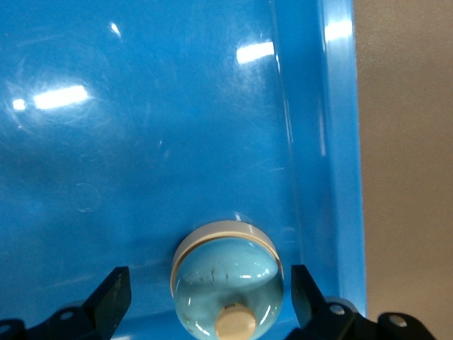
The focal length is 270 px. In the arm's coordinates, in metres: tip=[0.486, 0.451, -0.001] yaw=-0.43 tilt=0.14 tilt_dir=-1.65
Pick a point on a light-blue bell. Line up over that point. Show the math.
Light-blue bell: pixel (226, 273)
Spot straight below the gripper: (210, 270)
Offset right in the picture ≈ 0.009 m
Offset up in the picture ≈ 0.019 m
Picture right, in the arm's axes = (cos(yaw), sin(yaw)) = (cos(-0.43), sin(-0.43)) = (0.909, -0.417)
Picture up, in the arm's axes = (-sin(yaw), cos(yaw)) = (0.417, 0.909)
Move = offset right × picture right + offset up × picture up = 0.009 × (0.909, -0.417) + 0.019 × (0.417, 0.909) = (0.016, 0.014) m
Target = tip + move = (0.486, 0.451) + (0.016, 0.014) = (0.502, 0.465) m
Distance to move = √(0.016² + 0.014²) = 0.021 m
Lined up before moving (within 0.02 m)? 0.021 ≥ 0.02, so no
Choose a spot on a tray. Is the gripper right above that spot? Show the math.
Tray: pixel (141, 142)
Spot straight below the gripper: (210, 270)
Offset right in the picture ≈ -0.034 m
Offset up in the picture ≈ 0.078 m
Picture right, in the arm's axes = (cos(yaw), sin(yaw)) = (cos(-0.43), sin(-0.43)) = (0.909, -0.417)
Picture up, in the arm's axes = (-sin(yaw), cos(yaw)) = (0.417, 0.909)
Move = offset right × picture right + offset up × picture up = -0.034 × (0.909, -0.417) + 0.078 × (0.417, 0.909) = (0.002, 0.085) m
Target = tip + move = (0.486, 0.451) + (0.002, 0.085) = (0.488, 0.536) m
Distance to move = √(0.002² + 0.085²) = 0.085 m
Lined up (within 0.02 m)? 0.085 ≥ 0.02, so no
